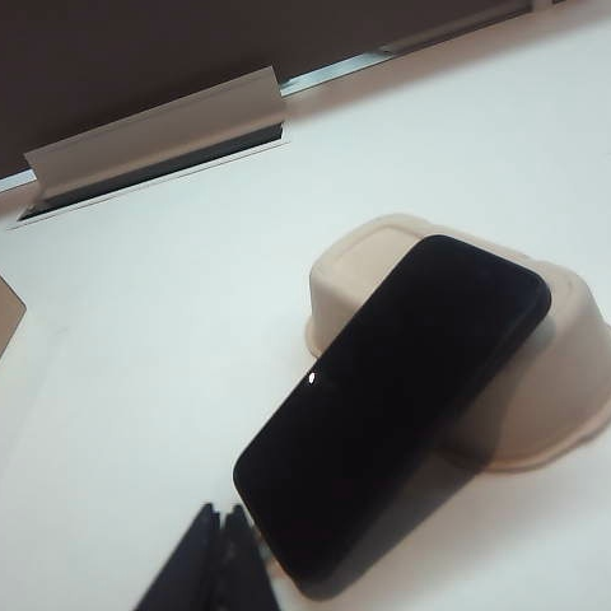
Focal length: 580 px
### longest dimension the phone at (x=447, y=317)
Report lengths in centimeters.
16.1 cm

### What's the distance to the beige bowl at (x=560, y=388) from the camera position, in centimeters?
25.2 cm

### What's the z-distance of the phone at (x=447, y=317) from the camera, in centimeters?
25.4 cm

